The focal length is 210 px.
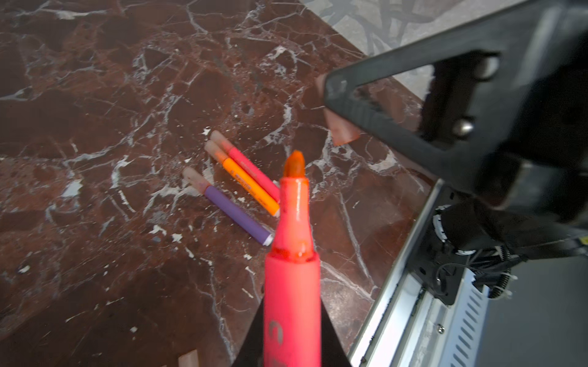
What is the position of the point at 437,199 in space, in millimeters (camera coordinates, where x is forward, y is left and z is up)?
(337, -236, -26)

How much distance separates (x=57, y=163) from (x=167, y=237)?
0.152 m

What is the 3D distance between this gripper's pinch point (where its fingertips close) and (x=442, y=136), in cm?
10.2

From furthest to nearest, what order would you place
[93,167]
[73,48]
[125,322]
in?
[73,48], [93,167], [125,322]

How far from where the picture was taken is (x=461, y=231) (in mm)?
274

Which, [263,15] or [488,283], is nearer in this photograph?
[488,283]

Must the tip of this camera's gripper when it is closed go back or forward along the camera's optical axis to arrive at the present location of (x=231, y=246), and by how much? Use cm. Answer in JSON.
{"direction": "forward", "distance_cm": 14.8}

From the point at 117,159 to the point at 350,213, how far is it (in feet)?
1.015

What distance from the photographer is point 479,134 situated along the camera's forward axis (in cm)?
8.5

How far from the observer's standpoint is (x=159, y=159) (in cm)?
26.5

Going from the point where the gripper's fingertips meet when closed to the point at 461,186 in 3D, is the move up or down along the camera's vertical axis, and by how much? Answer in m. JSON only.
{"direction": "up", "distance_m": 0.049}

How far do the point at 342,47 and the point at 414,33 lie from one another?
161 millimetres

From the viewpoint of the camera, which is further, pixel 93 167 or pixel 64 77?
pixel 64 77

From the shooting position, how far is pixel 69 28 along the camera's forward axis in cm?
31.6

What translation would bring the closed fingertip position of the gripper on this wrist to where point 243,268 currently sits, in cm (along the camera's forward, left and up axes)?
(14.1, 5.6, -4.1)

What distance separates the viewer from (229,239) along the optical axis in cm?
24.5

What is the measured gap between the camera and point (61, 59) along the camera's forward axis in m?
0.291

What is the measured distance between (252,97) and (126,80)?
0.181 m

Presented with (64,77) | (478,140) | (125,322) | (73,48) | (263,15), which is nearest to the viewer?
(478,140)

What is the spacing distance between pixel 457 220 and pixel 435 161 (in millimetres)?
246

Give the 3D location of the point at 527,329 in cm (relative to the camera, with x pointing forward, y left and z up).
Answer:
(28.3, -32.1, -18.9)

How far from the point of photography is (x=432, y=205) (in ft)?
1.098

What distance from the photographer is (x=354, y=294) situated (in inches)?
9.96

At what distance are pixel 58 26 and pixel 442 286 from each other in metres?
0.655

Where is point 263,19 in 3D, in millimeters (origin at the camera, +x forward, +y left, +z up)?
(444, 65, 328)

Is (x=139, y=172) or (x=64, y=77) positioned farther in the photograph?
(x=64, y=77)

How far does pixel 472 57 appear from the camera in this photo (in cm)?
8.4
